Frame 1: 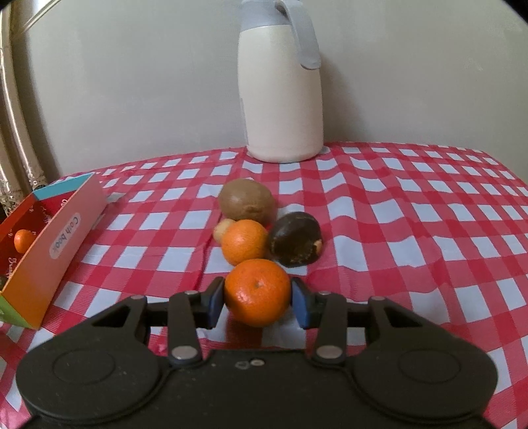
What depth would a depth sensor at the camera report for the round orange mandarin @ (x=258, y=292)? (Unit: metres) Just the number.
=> 0.119
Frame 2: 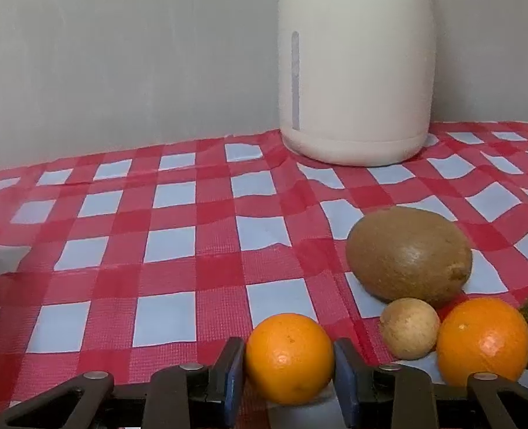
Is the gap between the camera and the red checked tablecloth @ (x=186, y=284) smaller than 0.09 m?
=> no
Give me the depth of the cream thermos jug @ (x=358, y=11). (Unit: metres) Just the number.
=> 0.264
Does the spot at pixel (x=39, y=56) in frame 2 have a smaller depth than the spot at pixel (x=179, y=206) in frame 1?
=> no
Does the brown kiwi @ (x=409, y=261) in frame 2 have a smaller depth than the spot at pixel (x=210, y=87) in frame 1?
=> yes
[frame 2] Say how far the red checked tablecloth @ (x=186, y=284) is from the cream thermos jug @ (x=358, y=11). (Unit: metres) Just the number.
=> 0.205
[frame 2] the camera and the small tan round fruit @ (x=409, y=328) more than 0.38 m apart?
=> no
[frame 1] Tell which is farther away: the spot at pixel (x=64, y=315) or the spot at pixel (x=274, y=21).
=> spot at pixel (x=274, y=21)
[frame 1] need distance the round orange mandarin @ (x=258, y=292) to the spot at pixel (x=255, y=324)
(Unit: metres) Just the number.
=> 0.019
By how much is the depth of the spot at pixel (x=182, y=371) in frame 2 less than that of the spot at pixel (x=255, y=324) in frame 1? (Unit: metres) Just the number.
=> 0.021
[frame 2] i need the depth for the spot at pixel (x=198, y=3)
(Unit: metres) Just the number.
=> 0.369
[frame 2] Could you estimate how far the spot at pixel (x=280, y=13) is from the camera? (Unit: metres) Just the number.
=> 0.303
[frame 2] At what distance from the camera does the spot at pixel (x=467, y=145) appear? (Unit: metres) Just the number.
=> 0.350
